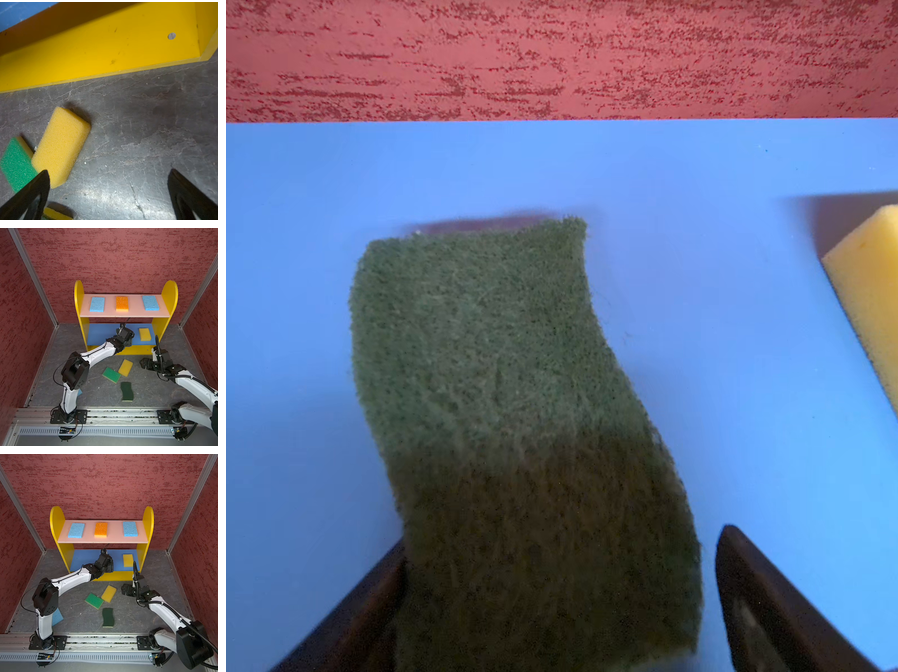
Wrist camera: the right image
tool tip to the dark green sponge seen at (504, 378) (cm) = 4.3
